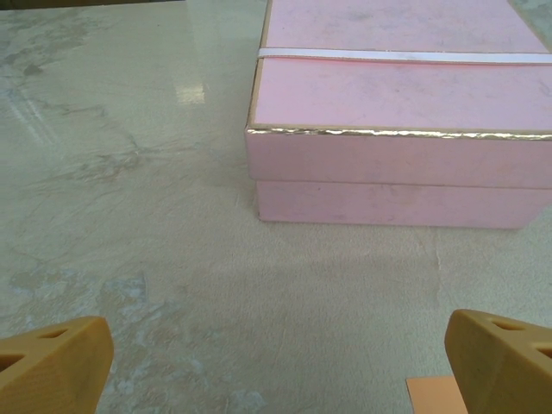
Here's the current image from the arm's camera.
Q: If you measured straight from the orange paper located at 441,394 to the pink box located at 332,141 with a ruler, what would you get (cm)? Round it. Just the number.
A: 11
